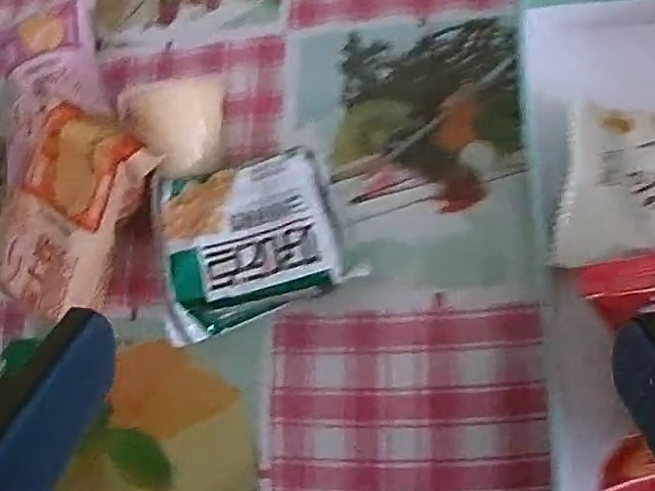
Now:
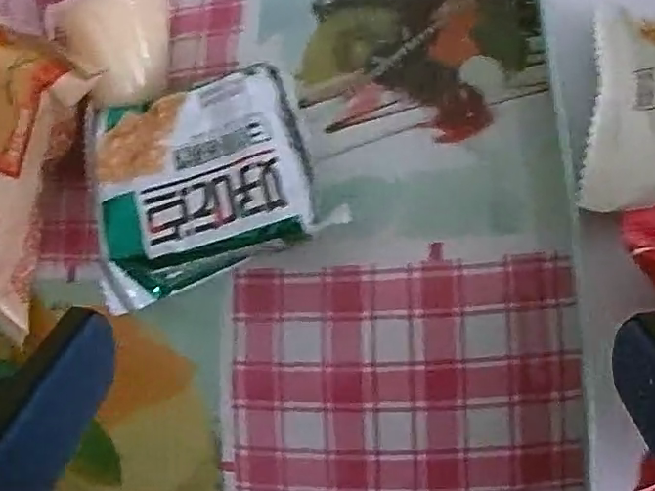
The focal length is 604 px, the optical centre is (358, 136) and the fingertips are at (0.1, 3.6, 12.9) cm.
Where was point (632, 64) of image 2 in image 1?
[598, 148]
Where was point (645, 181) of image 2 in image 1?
[606, 242]
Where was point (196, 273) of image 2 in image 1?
[245, 314]
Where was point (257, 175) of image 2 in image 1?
[297, 237]
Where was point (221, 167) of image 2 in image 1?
[268, 230]
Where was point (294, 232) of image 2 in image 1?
[325, 282]
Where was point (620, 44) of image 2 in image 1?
[589, 132]
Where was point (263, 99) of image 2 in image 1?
[302, 176]
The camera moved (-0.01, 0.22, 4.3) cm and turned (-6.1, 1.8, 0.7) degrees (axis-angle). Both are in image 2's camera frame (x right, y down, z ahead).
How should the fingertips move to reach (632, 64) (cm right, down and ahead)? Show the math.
Same point in image 1: (598, 148)
Lens distortion: too large to triangulate
Depth: about 15.5 cm
Right of the camera: about 7.6 cm
Down from the camera: about -2.0 cm
From the fingertips = (right, down, depth) - fingertips = (7.6, -2.0, 15.5) - (0.1, 3.6, 12.9) = (7.5, -5.6, 2.6) cm
Would closing now pinch that exact spot? no
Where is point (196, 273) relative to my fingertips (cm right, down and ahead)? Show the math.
Same point in image 1: (245, 314)
Lens distortion: small
Without the rotation = (245, 314) rotated by (6.1, -1.8, -0.7) degrees = (230, 248)
Parallax in x = 230 - 196 = 34 px
Pixels from centre = 230 - 358 = -128 px
Depth = (focal length * move right - pixels from centre * move ahead) / parallax = (604 * (-0.01) - (-128) * 4.3) / 34 = (-6.04 - (-550.4)) / 34 = 544.36 / 34 = 16.0 cm
Right of the camera: about -4.5 cm
Down from the camera: about 3.8 cm
From the fingertips = (right, down, depth) - fingertips = (-4.5, 3.8, 16.0) - (0.1, 3.6, 12.9) = (-4.6, 0.2, 3.1) cm
Would closing now pinch that exact spot? no
